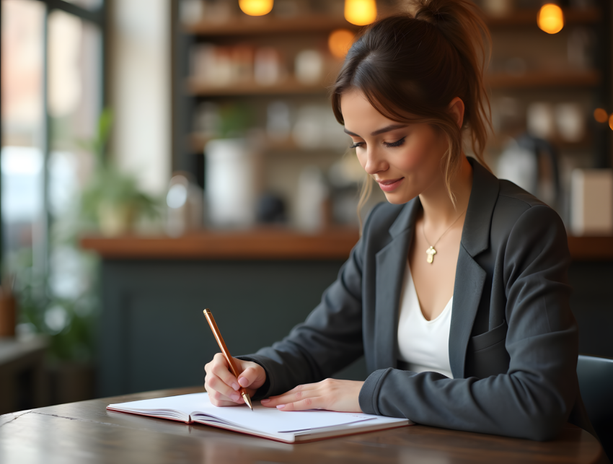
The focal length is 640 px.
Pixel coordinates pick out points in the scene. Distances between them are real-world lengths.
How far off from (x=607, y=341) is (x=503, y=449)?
1.55m

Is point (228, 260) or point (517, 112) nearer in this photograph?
point (228, 260)

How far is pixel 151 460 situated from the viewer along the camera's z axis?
87cm

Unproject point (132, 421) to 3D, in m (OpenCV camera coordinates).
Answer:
(-0.29, 0.32, 1.08)

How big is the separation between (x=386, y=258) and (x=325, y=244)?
1.02 m

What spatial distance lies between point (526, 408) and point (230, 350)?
1798mm

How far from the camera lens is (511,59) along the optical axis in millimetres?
4906

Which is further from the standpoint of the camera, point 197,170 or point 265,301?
point 197,170

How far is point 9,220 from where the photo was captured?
12.9ft

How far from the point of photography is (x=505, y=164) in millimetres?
3365

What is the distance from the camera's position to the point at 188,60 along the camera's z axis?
5109 mm

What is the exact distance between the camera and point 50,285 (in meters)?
4.41

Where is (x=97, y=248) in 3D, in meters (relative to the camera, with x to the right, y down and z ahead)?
(-0.87, 0.07, 2.69)

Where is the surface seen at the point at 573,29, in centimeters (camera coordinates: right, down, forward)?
(201, -152, 485)

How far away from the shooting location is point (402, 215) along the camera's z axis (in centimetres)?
155

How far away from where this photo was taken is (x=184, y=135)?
512 cm

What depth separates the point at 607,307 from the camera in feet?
7.50

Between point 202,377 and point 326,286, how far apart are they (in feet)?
2.14

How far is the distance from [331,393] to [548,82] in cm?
414

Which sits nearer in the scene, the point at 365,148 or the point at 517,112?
the point at 365,148

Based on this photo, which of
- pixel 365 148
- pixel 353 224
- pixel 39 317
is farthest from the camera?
pixel 353 224

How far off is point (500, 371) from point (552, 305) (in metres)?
0.21

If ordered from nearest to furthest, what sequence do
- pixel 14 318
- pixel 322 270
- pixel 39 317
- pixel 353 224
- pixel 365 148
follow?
1. pixel 365 148
2. pixel 322 270
3. pixel 14 318
4. pixel 39 317
5. pixel 353 224
